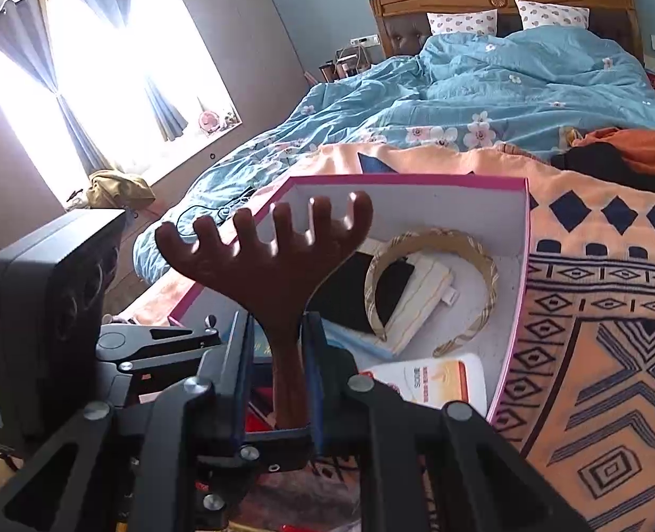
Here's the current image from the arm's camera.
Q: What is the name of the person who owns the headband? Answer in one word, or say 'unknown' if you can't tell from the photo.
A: Unknown
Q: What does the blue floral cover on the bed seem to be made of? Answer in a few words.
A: Soft fabric, possibly cotton
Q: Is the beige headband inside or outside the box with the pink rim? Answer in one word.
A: Inside
Q: What distance is the spot at pixel (313, 142) from the camera at? Use a full sentence.
A: From where the picture was taken, the spot at pixel (313, 142) is about 1.07 m away.
